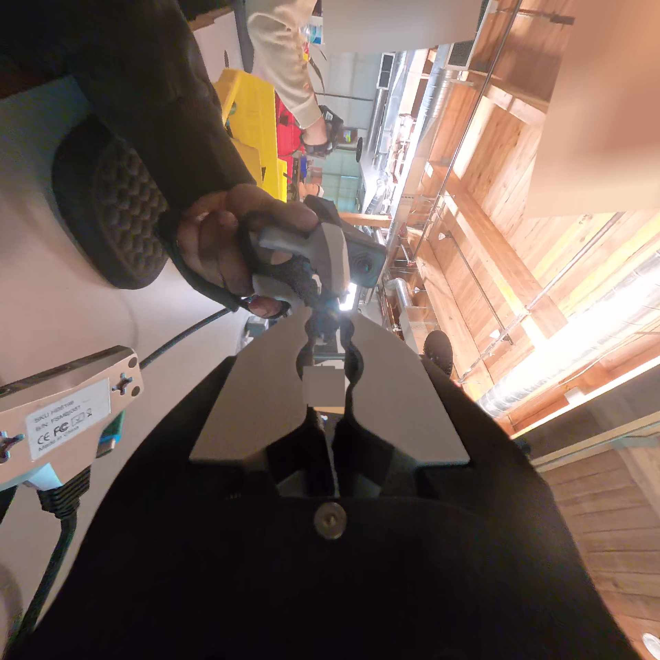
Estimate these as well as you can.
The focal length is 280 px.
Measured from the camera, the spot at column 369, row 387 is 83 mm away.
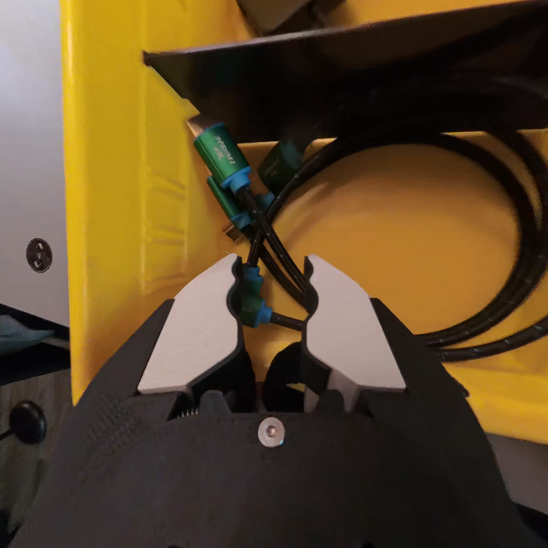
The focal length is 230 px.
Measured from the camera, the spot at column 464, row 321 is 136 mm away.
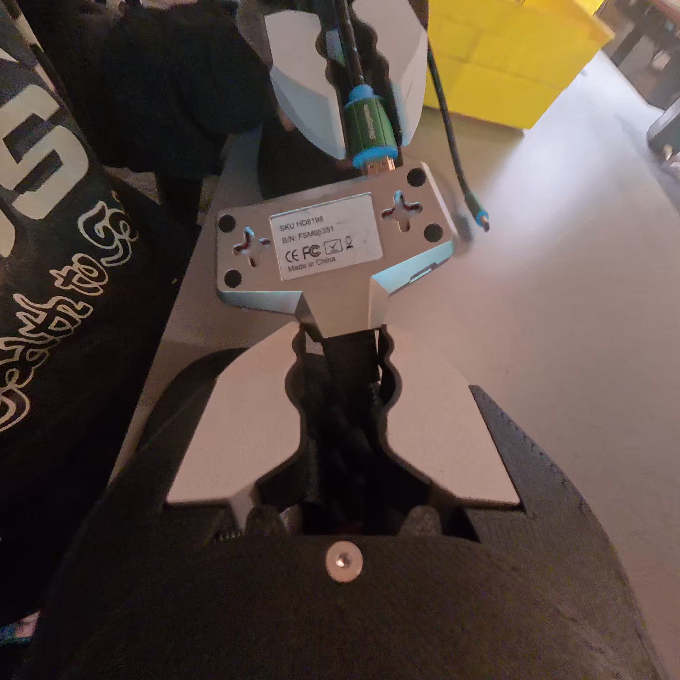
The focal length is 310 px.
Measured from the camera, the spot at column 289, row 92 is 139 mm away.
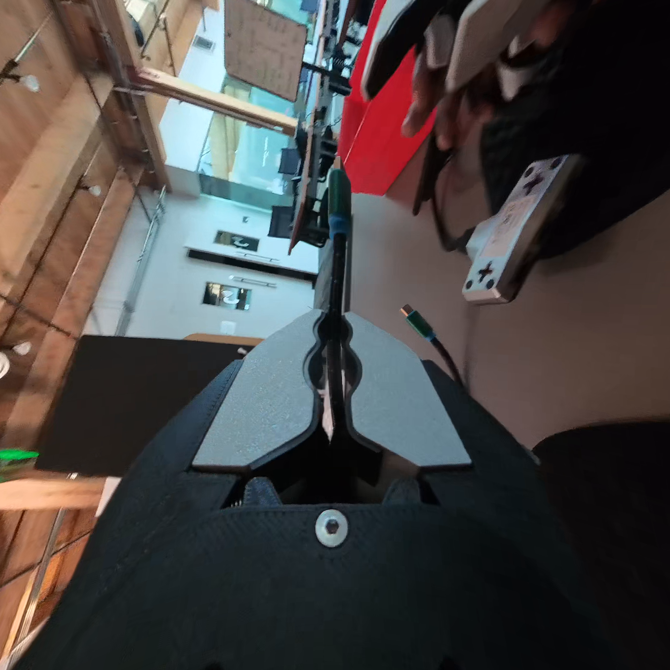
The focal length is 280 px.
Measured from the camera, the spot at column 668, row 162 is 141 mm away.
